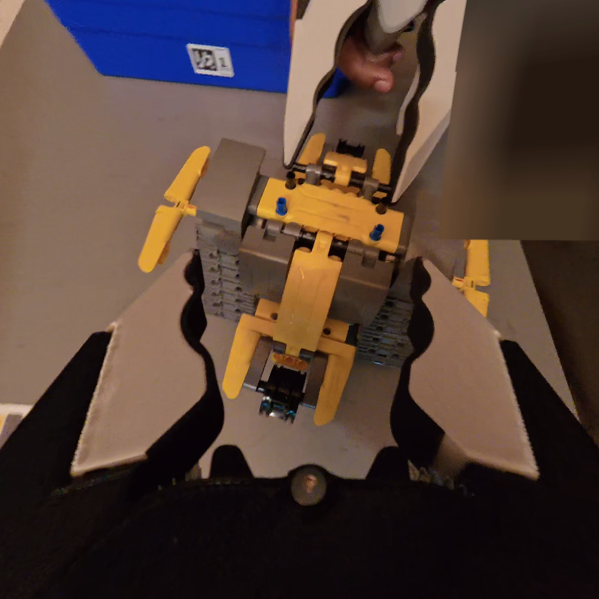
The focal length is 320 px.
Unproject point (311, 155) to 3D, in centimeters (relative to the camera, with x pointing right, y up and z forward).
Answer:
(0.9, 10.5, 22.1)

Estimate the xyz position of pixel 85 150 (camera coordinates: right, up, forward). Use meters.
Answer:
(-0.212, 0.151, 0.320)

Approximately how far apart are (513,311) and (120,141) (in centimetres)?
41.2

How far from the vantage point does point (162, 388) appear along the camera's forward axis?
76mm

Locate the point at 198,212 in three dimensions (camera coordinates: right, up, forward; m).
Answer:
(-0.049, 0.044, 0.156)

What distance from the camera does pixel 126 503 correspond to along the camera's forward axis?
5.6 cm

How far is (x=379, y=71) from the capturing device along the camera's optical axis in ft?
0.684

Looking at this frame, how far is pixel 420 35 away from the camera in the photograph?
15.0 centimetres

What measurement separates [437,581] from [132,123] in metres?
0.413

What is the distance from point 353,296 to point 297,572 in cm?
12.1

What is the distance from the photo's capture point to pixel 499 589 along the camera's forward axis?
0.139ft

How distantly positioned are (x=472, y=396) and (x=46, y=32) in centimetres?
56.6

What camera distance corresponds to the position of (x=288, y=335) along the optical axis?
6.59 inches

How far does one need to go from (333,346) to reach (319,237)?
0.066 m

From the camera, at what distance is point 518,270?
0.912ft

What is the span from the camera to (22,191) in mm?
304

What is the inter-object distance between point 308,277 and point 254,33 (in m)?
0.272

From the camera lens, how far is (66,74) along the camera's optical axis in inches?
13.90
